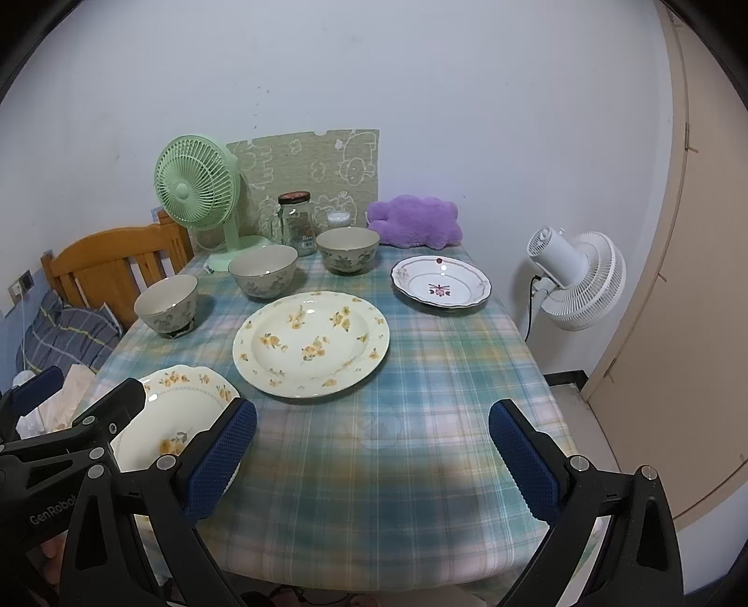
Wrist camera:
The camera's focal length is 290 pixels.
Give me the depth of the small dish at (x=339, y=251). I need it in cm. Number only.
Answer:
49.2
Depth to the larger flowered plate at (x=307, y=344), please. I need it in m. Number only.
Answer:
0.390
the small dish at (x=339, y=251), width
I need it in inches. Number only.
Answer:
4.0
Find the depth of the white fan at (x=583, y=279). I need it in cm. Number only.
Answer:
57.1
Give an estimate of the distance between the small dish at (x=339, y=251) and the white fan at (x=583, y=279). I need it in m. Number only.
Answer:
0.588
